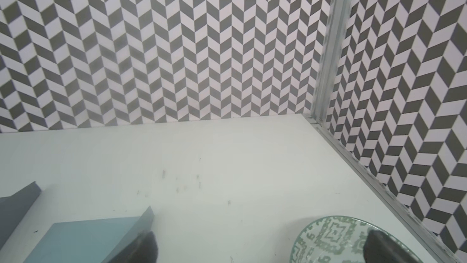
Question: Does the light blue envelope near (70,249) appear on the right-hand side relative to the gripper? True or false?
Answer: false

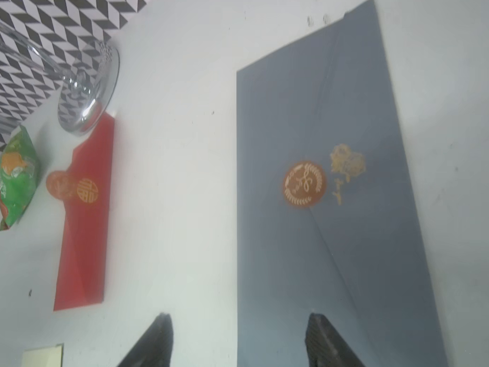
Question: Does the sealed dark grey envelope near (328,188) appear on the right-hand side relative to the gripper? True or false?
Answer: true

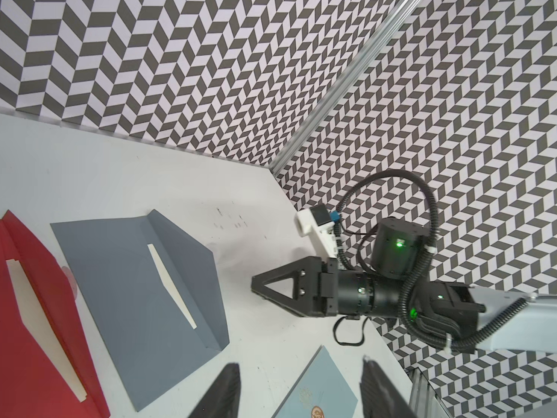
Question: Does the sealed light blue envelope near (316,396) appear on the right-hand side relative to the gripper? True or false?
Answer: true

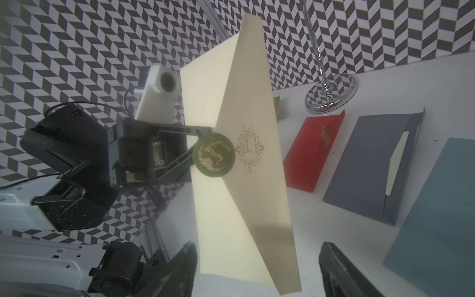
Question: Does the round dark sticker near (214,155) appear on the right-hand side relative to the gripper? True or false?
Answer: false

